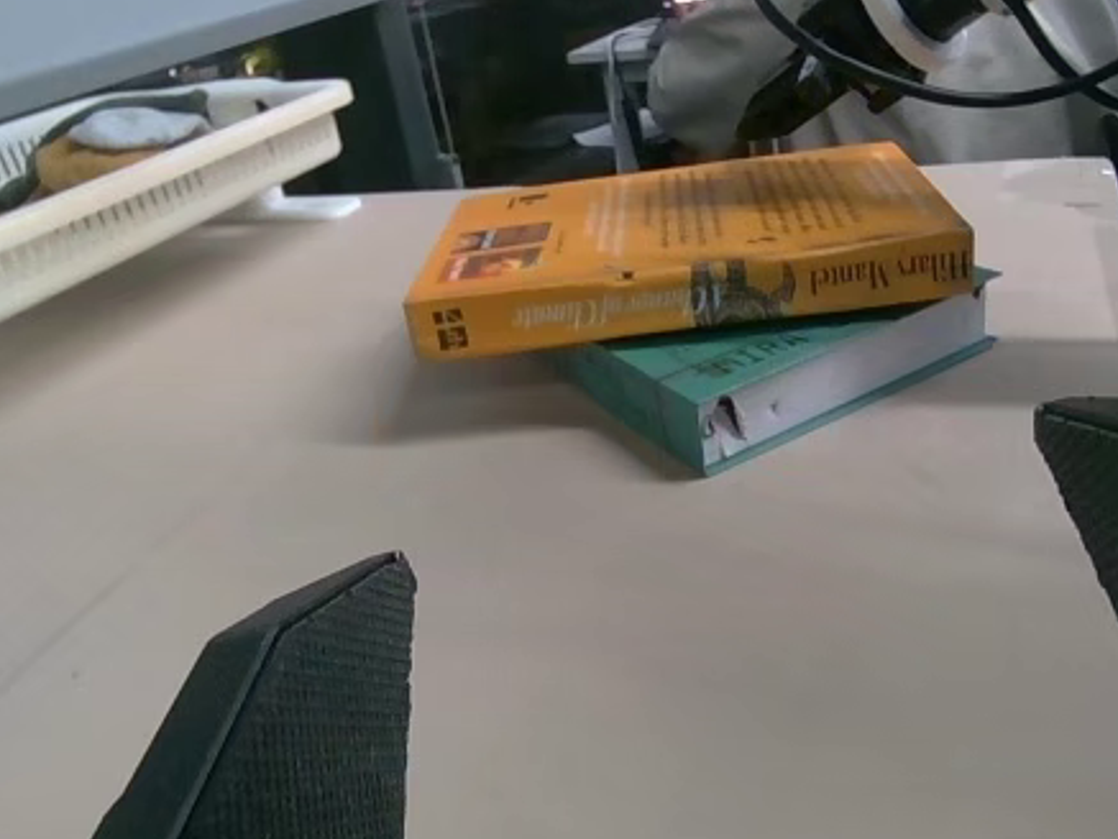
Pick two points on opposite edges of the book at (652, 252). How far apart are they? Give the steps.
Real span: about 22.5 cm
Endpoints: (414, 281), (958, 216)
Span in pixels = sqrt((958 - 414)^2 + (281 - 216)^2) = 548 px
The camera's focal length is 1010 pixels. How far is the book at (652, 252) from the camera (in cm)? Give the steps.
Depth = focal length * real span / span in pixels = 1010 * 22.5 / 548 = 41.5 cm
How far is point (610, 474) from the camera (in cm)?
37.7
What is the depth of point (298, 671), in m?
0.081
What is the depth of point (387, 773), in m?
0.093
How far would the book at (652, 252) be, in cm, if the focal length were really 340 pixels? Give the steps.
Depth = focal length * real span / span in pixels = 340 * 22.5 / 548 = 14.0 cm
